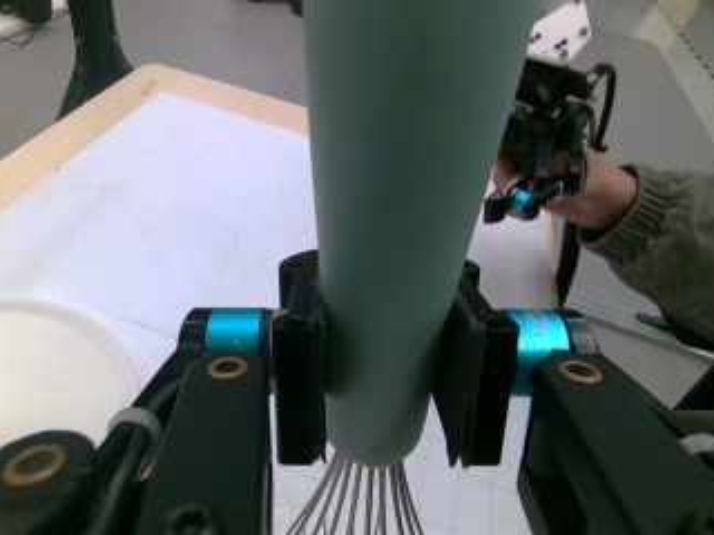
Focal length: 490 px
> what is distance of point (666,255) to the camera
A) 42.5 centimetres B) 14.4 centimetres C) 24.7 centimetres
A)
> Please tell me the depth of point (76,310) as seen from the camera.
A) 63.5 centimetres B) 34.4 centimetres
B)
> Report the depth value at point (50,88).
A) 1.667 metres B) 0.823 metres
A)
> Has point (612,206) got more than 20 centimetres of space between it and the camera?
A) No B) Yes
B)
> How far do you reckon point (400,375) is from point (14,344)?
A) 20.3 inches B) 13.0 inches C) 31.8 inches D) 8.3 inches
B)
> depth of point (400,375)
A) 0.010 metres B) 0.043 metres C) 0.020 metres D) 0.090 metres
D)
